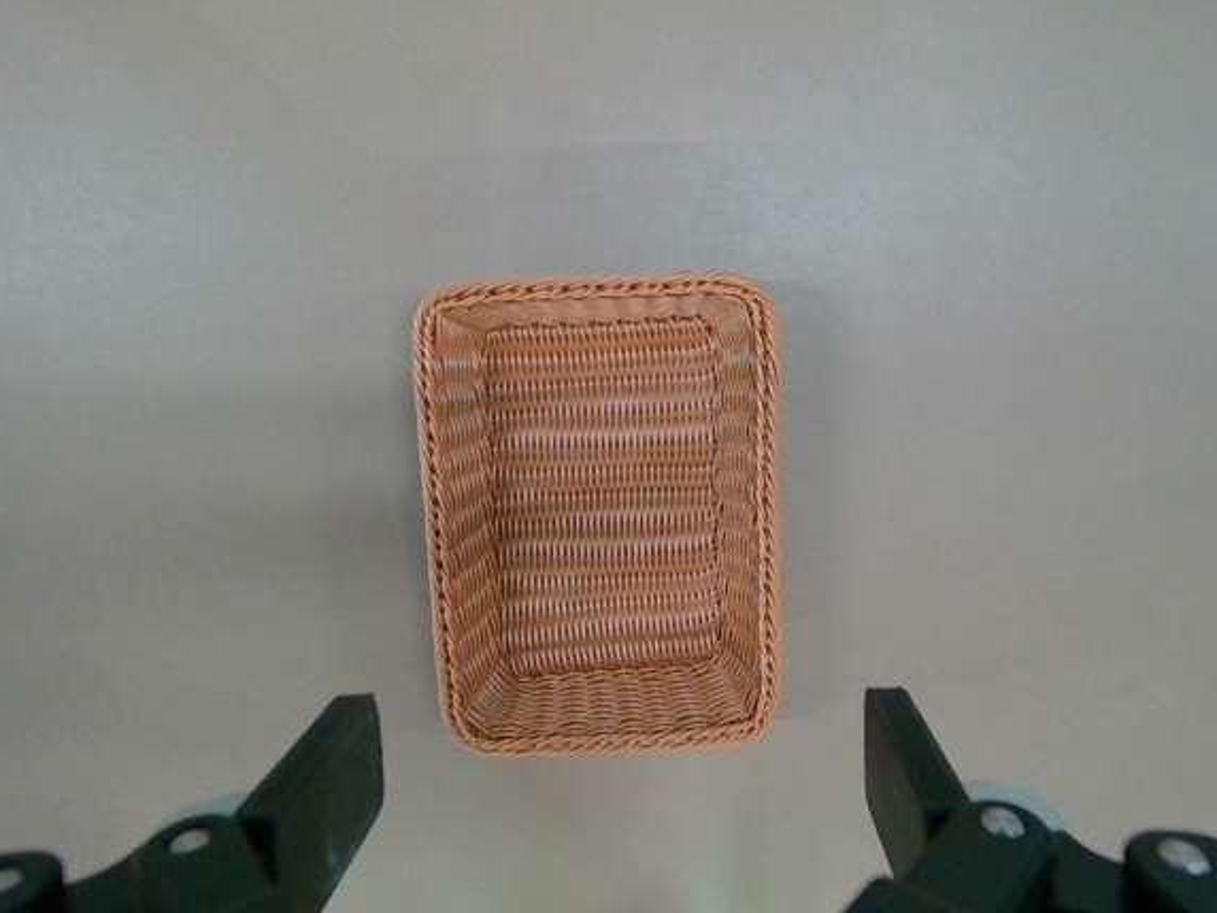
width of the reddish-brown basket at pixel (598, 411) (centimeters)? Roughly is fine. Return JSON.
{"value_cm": 24}

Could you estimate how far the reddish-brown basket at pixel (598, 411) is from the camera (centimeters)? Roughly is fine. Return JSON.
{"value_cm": 62}

